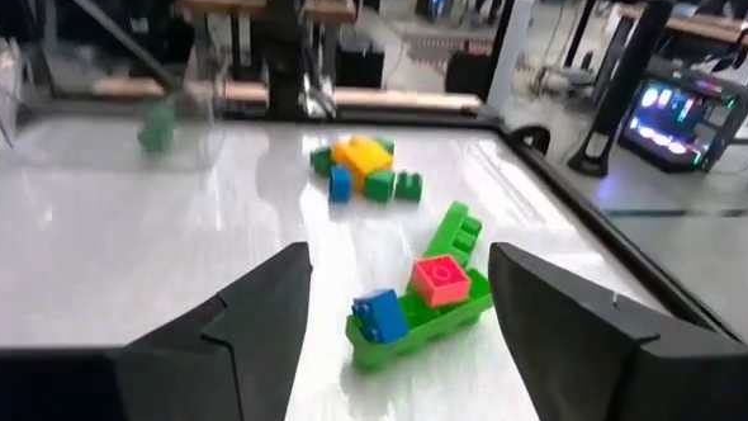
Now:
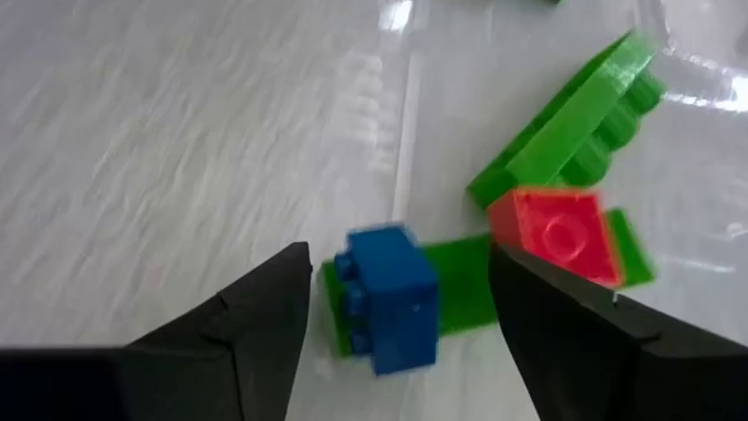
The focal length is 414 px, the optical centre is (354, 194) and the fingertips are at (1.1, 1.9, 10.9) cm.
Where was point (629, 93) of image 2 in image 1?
[463, 226]
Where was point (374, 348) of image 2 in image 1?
[384, 338]
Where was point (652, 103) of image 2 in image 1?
[478, 228]
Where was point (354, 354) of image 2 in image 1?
[371, 343]
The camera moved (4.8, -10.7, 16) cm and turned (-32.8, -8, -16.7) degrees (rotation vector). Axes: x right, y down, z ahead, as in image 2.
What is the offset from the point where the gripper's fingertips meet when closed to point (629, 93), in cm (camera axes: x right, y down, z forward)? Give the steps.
Same point in image 1: (463, 226)
Lens distortion: small
Corrected for the turn = (463, 226) rotated by (32.8, 8, 16.7) degrees = (566, 17)
Parallax in y = 17 - 93 = -76 px
Pixels from centre = 17 - 194 = -177 px
Depth = (focal length × move down - pixels from centre × move ahead) / parallax = (414 × (-10.7) - (-177) × 16) / (-76) = (-4429.8 - (-2832)) / (-76) = -1597.8 / (-76) = 21.0 cm
Right of the camera ≈ 14.1 cm
Down from the camera ≈ -5.2 cm
From the fingertips = (right, down, depth) - fingertips = (14.1, -5.2, 21.0) - (1.1, 1.9, 10.9) = (13.0, -7.1, 10.1) cm
Between the fingers? no
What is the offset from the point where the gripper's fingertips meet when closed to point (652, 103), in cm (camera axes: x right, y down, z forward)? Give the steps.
Same point in image 1: (478, 228)
Lens distortion: small
Corrected for the turn = (478, 228) rotated by (32.8, 8, 16.7) degrees = (582, 24)
Parallax in y = 24 - 103 = -79 px
Pixels from centre = 24 - 194 = -170 px
Depth = (focal length × move down - pixels from centre × move ahead) / parallax = (414 × (-10.7) - (-170) × 16) / (-79) = (-4429.8 - (-2720)) / (-79) = -1709.8 / (-79) = 21.6 cm
Right of the camera ≈ 15.7 cm
Down from the camera ≈ -4.8 cm
From the fingertips = (right, down, depth) - fingertips = (15.7, -4.8, 21.6) - (1.1, 1.9, 10.9) = (14.6, -6.7, 10.7) cm
Between the fingers? no
